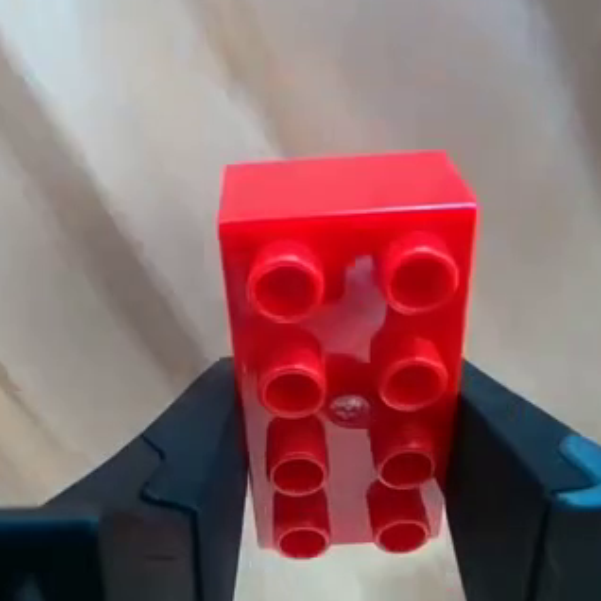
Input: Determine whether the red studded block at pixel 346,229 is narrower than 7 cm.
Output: yes
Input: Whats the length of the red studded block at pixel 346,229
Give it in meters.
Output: It comes to about 0.060 m.
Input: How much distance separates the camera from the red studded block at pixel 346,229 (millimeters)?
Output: Its depth is about 72 mm.
